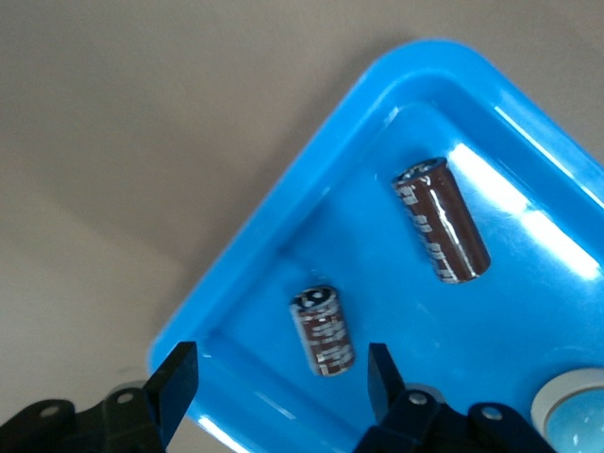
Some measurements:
Query: If this photo were mirrored by mistake, on which side of the short capacitor near x=323, y=328 would the longer capacitor near x=441, y=220 appear, left or right?
Result: left
Query: Should a gripper that must stay clear of the short capacitor near x=323, y=328 avoid moving right from the longer capacitor near x=441, y=220, as seen by the camera?
Result: no
